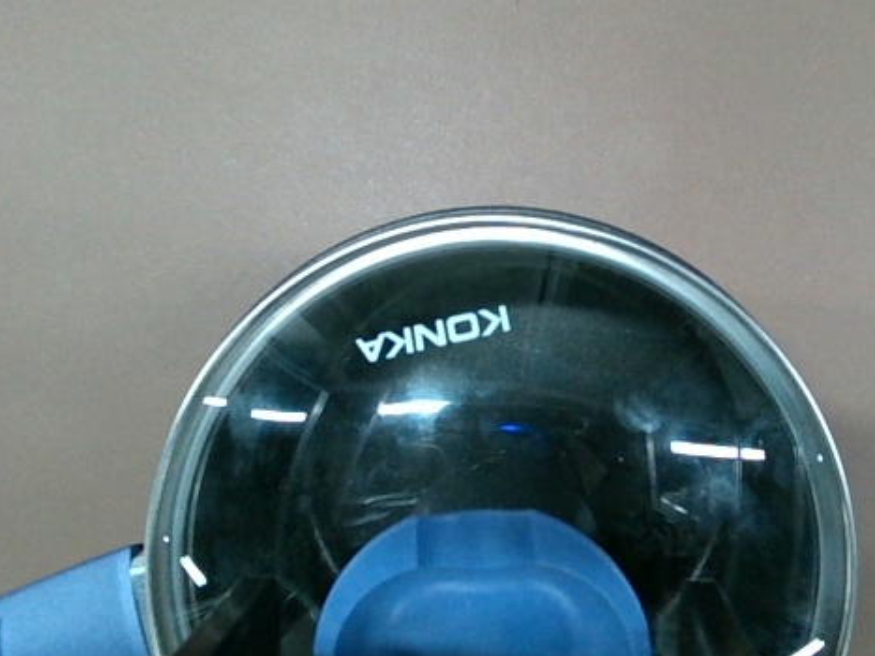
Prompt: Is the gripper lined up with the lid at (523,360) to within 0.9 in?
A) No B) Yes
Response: A)

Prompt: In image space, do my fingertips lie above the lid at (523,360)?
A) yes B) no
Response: B)

